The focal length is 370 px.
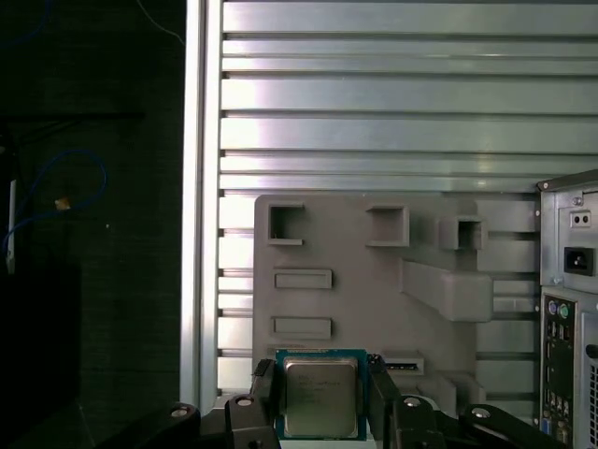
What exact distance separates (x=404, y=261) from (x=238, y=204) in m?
0.171

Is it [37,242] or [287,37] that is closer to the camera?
[287,37]

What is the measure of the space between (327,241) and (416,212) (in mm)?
91

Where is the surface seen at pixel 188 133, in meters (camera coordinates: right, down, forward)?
(-0.112, -0.096, 0.371)

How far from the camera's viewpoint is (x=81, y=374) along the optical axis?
1210mm

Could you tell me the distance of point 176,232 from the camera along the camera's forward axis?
121.8 cm

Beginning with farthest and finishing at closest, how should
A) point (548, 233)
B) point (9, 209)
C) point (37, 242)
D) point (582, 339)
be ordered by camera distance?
point (37, 242)
point (9, 209)
point (548, 233)
point (582, 339)

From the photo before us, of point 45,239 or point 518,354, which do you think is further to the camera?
point 45,239

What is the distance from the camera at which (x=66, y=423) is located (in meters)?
1.213

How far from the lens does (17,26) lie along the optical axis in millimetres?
1247

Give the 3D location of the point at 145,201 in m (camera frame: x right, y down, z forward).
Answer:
(-0.511, -0.091, 1.222)

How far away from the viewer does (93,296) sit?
3.983 feet

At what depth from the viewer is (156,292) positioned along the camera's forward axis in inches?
47.75

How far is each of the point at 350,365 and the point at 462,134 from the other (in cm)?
30.3

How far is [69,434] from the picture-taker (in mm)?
1214

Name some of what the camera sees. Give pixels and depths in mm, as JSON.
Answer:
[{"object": "grey holder plate", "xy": [374, 282], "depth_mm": 360}, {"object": "cpu", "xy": [320, 398], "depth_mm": 145}]

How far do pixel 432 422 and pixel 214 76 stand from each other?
0.365 m

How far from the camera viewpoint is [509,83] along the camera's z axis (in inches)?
14.46
